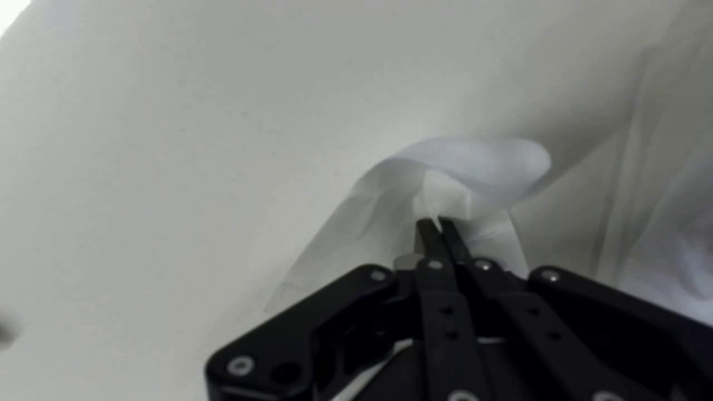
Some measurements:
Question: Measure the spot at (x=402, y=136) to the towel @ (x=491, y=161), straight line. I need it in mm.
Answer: 38

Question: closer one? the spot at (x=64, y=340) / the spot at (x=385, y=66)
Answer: spot at (x=385, y=66)

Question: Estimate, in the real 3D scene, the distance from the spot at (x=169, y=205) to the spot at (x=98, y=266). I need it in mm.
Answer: 41

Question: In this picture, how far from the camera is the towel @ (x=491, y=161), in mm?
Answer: 165

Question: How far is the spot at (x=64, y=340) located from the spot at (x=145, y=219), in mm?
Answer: 68

